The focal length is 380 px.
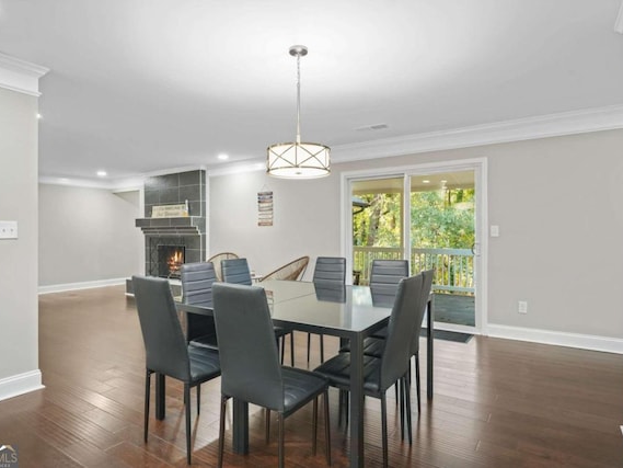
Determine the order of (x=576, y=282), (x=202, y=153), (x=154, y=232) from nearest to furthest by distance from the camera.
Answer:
(x=576, y=282), (x=202, y=153), (x=154, y=232)

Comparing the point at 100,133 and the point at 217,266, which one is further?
the point at 217,266

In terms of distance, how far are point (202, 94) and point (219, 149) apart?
223 centimetres

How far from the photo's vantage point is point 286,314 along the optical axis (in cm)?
222

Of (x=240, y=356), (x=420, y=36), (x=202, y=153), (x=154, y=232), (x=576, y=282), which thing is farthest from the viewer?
(x=154, y=232)

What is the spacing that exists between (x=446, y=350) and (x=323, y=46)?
3105 mm

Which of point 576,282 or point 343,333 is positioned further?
point 576,282

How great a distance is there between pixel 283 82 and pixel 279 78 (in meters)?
0.09

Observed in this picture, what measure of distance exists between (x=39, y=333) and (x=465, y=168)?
5.51m

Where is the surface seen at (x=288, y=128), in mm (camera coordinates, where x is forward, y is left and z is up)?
(4415, 274, 1231)

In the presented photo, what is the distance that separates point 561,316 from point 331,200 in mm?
3064

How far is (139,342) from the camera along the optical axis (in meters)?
4.11

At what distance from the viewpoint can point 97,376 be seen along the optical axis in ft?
10.3

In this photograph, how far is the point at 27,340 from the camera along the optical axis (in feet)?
9.14

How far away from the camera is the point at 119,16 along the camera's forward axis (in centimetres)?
207

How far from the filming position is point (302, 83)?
305 cm

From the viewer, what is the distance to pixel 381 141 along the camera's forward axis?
16.4 feet

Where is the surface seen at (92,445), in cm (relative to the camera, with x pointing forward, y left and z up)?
(210, 124, -120)

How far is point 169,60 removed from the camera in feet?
8.56

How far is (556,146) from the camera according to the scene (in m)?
4.10

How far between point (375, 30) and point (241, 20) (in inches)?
31.1

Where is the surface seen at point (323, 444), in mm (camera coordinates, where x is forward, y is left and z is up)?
(2168, -67, -1205)

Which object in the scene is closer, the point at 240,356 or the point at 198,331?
the point at 240,356
